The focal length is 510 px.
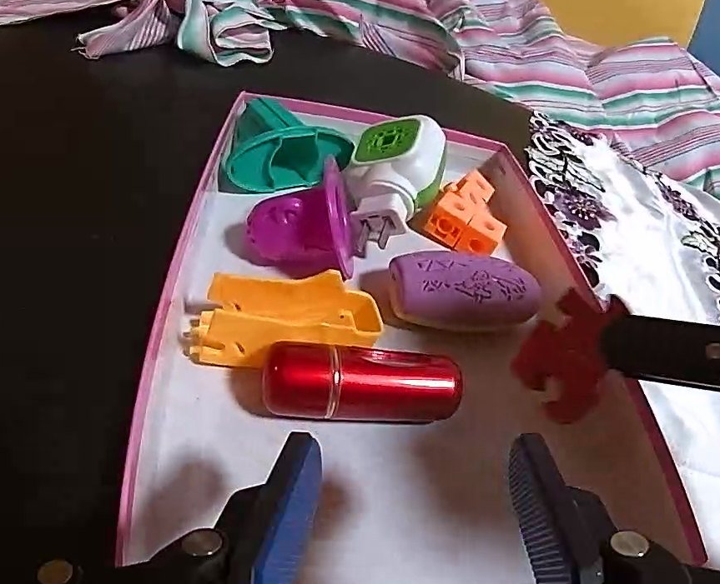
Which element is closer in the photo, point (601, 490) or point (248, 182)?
point (601, 490)

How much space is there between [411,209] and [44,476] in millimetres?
209

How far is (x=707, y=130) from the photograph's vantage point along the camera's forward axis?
0.675 metres

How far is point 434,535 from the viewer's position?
15.9 centimetres

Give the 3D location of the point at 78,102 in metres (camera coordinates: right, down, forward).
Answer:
(-0.205, -0.136, 0.312)

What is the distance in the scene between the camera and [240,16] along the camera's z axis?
0.423 m

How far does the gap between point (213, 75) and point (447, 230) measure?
0.245m

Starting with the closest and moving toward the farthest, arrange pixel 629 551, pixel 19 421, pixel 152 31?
pixel 629 551, pixel 19 421, pixel 152 31

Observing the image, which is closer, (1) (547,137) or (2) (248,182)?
(2) (248,182)

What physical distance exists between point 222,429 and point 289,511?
0.285 feet

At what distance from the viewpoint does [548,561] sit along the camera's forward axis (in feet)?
0.259

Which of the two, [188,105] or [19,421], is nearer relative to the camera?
[19,421]

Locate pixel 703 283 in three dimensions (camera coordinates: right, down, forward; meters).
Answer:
(0.283, -0.009, 0.356)

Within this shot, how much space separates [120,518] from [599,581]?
0.365ft

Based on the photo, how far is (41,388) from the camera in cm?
16.9

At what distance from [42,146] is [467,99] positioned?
0.383 metres

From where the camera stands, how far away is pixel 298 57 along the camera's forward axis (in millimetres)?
449

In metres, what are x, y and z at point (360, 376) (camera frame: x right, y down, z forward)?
(0.000, 0.028, 0.171)

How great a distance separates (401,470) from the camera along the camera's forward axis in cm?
17.7

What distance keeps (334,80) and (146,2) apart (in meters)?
0.189

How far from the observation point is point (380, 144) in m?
0.272

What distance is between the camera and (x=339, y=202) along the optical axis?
0.225m

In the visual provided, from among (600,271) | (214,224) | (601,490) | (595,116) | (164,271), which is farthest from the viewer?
(595,116)
